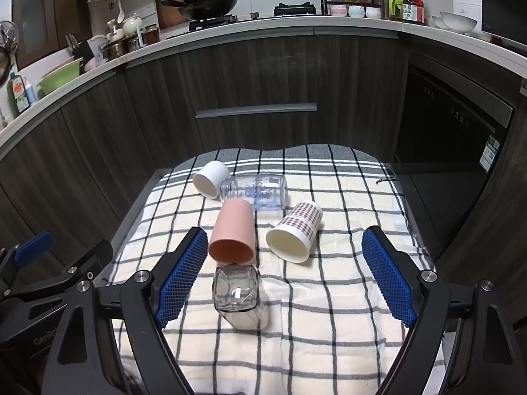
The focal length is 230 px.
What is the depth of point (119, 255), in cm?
36.0
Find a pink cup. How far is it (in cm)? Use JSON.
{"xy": [232, 237], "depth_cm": 31.9}
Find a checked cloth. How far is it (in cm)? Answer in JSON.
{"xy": [331, 337], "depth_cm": 24.3}
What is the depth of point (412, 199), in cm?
88.6
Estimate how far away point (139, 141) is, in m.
1.125
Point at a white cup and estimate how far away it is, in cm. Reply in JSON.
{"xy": [208, 180], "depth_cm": 45.3}
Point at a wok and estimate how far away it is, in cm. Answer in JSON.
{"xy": [208, 1], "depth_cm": 86.5}
